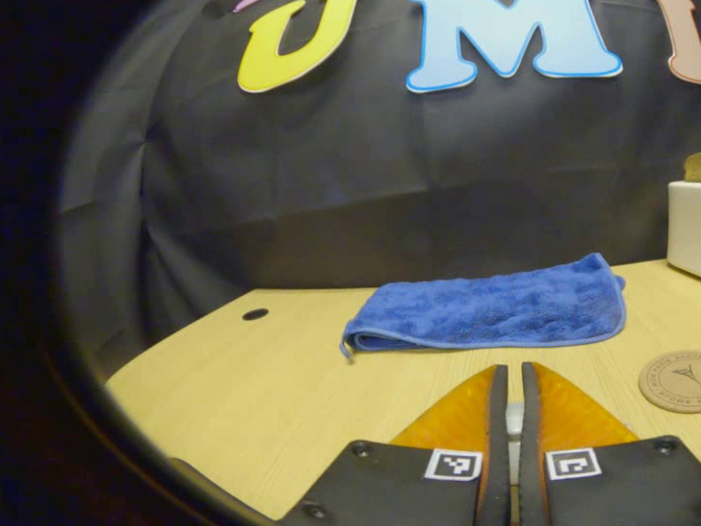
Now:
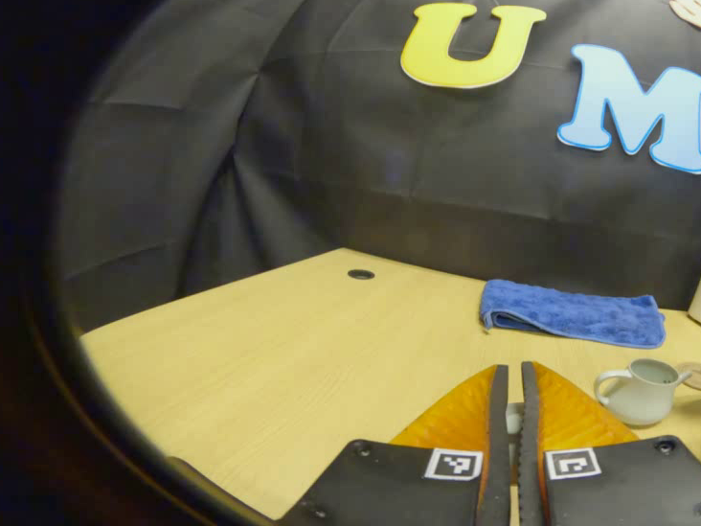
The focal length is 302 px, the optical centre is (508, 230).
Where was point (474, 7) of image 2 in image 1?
[303, 0]
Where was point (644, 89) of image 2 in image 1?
[507, 4]
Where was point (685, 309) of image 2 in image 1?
[662, 257]
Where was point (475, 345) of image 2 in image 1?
[328, 381]
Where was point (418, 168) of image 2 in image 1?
[277, 180]
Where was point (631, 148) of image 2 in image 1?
[507, 70]
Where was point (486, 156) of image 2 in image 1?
[335, 141]
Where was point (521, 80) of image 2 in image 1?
[357, 48]
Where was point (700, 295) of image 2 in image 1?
[676, 232]
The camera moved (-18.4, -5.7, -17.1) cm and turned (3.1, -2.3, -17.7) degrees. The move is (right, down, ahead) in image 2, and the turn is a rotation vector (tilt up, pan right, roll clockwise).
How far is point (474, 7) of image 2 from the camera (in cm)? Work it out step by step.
In image 1: (303, 0)
Lens distortion: too large to triangulate
Depth ≈ 62.8 cm
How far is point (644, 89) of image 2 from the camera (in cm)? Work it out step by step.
In image 1: (507, 4)
Lens distortion: too large to triangulate
Depth ≈ 65.6 cm
